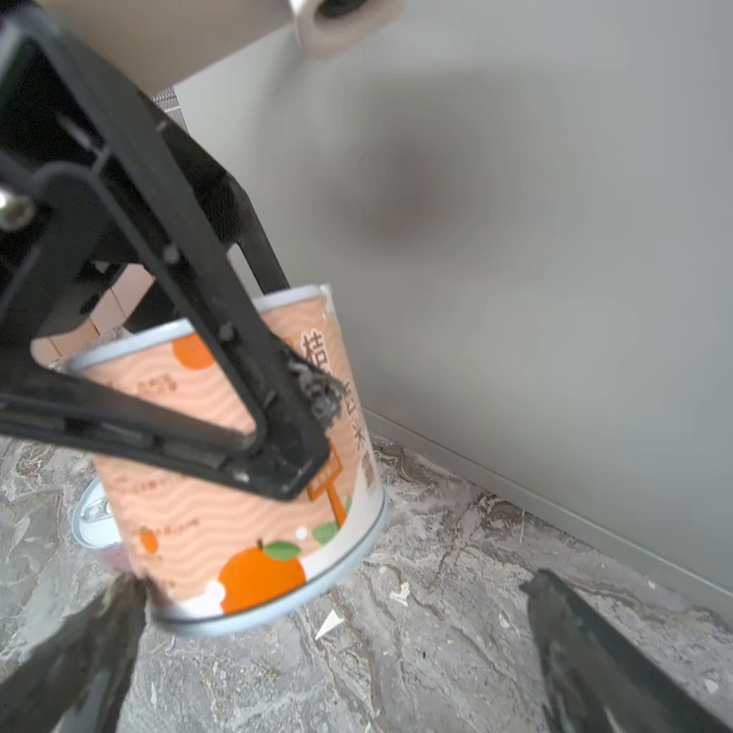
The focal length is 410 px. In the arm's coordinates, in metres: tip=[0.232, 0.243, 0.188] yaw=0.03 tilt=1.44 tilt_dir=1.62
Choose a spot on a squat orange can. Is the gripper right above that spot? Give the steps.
Squat orange can: at (238, 556)
Where the gripper would land: (329, 592)
Offset right in the image ≈ -0.016 m
Offset up in the image ≈ 0.000 m
Image right, in the arm's axes = (cos(yaw), sin(yaw)) = (cos(0.03), sin(0.03)) = (1.000, 0.030)
Image up, in the arm's axes = (-sin(yaw), cos(yaw)) = (-0.030, 1.000)
Move = offset right × image right + offset up × image up = -0.016 × (1.000, 0.030) + 0.000 × (-0.030, 1.000) = (-0.016, 0.000) m
New position = tip + move = (0.232, 0.243) + (-0.016, 0.000) = (0.216, 0.243) m
Length of the move = √((-0.016)² + 0.000²) = 0.016 m
Lined up (within 0.02 m)? 0.016 < 0.02, so yes
